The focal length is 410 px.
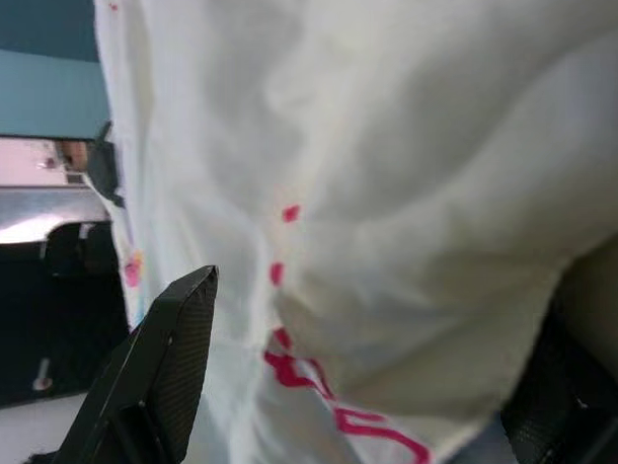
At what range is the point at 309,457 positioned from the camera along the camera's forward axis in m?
0.105

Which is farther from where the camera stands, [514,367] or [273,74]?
[273,74]

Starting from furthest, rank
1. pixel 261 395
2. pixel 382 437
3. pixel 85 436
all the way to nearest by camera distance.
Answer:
pixel 261 395 → pixel 382 437 → pixel 85 436

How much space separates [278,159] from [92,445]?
6.9 cm

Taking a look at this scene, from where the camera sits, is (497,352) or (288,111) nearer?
(497,352)

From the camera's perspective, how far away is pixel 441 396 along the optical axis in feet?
0.259

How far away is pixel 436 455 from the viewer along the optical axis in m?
0.080

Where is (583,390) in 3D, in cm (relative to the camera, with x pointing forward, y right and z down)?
(6.8, 4.4, 2.6)

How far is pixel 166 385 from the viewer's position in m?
0.073

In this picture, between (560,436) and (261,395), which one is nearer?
(560,436)

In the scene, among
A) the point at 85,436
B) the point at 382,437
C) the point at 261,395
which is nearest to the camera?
the point at 85,436

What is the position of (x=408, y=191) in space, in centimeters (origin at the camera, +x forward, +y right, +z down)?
(6.7, 1.6, -0.6)

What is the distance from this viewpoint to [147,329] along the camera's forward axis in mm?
79

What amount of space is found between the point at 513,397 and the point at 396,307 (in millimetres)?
31

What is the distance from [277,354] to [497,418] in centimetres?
4.8

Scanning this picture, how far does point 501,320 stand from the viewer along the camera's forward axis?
7.2cm

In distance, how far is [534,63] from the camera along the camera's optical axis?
0.199 feet

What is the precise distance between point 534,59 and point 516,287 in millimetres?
36

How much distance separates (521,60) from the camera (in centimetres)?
6.1

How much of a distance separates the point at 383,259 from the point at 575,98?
0.037 meters

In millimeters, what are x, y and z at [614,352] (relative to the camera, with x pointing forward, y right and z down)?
(70, 51, 20)

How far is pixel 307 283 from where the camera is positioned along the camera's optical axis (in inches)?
3.45

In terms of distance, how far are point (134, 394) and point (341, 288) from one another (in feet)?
0.132
